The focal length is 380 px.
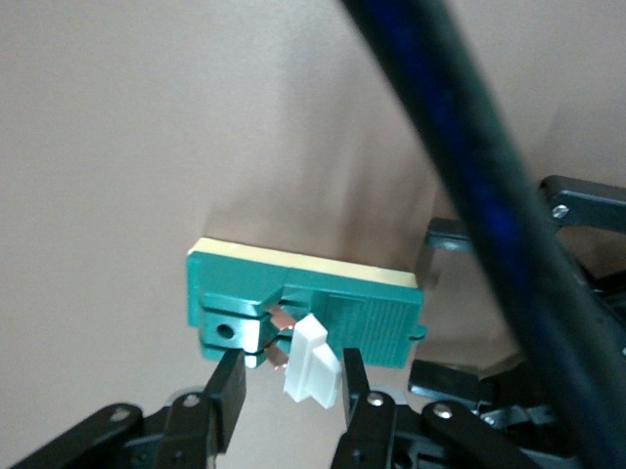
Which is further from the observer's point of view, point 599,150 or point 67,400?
point 67,400

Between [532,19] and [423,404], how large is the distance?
0.213 m

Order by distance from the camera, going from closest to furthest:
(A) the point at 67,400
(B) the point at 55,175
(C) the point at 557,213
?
(C) the point at 557,213, (B) the point at 55,175, (A) the point at 67,400

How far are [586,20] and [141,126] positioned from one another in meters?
0.206

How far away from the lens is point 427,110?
17.0 cm

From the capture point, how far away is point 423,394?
0.689ft

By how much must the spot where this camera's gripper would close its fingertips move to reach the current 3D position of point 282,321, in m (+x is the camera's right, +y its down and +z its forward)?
(-0.005, -0.020, 0.013)

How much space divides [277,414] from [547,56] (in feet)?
0.825

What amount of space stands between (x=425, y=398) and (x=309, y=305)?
111mm

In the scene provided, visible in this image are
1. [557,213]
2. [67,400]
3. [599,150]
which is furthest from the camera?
[67,400]

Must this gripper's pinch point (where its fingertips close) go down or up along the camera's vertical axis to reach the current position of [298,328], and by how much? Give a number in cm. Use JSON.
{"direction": "up", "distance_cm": 2.0}

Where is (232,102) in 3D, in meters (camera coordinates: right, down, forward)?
(-0.040, -0.065, 0.182)

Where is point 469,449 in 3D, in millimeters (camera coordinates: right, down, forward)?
(38, 53, 92)

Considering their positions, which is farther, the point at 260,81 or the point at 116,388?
the point at 116,388

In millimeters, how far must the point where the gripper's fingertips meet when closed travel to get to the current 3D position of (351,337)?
38

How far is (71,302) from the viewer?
237mm

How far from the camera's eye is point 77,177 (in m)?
0.205

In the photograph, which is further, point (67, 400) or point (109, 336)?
point (67, 400)

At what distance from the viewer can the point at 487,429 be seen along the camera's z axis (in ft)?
0.329

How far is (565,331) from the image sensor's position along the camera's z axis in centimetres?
17.4

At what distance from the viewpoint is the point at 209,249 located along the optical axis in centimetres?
20.0

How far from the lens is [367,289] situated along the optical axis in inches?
7.13

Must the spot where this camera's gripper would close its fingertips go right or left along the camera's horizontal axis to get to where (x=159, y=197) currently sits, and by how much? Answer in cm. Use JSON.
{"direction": "left", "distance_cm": 7.3}

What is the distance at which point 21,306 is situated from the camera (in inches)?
9.55

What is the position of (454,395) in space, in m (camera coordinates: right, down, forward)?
(0.075, 0.086, 0.203)

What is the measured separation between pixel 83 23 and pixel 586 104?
23.3 cm

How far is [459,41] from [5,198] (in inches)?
9.98
